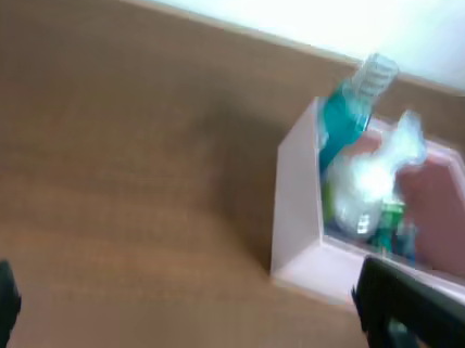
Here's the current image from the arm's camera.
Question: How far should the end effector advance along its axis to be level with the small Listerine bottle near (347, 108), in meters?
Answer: 0.261 meters

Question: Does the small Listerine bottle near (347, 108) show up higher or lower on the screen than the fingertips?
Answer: higher

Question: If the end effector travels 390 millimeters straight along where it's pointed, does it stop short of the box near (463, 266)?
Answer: no

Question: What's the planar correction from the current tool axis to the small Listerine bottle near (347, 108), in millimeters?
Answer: right 155 millimeters; down 41 millimeters

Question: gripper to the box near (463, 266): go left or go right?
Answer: right

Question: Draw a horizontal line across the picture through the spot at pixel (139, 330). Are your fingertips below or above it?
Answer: above

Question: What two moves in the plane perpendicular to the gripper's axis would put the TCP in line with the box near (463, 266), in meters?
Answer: right 0.298 meters; down 0.206 meters

